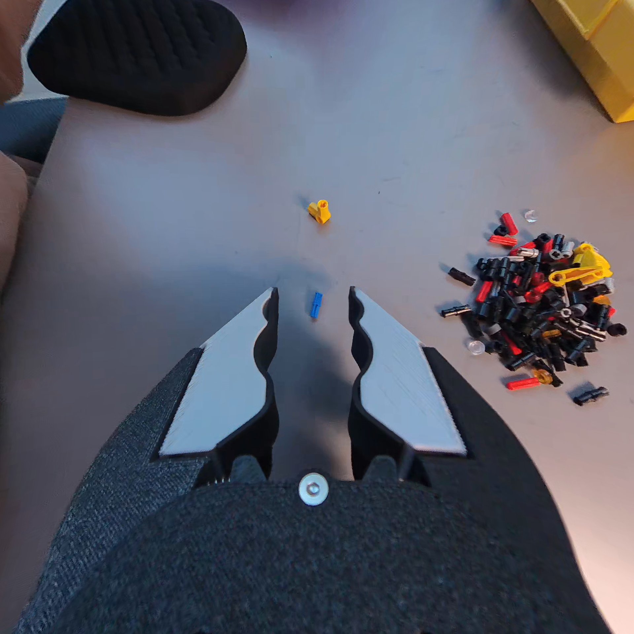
1. How far off is pixel (202, 427) from whoever took this picture? Reply in plain English.
Close to 0.067 m.
2. How far off is pixel (536, 5) from whoever took this picture? Reply in plain English.
Close to 0.243 m.
3. How far off is pixel (550, 431) from whoever took this picture? Reply in plain English.
Close to 0.143 m.
4. How far off is pixel (110, 124) from whoever took this picture? Reply in plain English.
Close to 0.220 m.
5. How far off is pixel (587, 448) from whoever took this picture? Reply in plain English.
Close to 0.140 m.
6. How far off is pixel (579, 217) from whoever took this picture? Reply in plain English.
Close to 0.181 m.
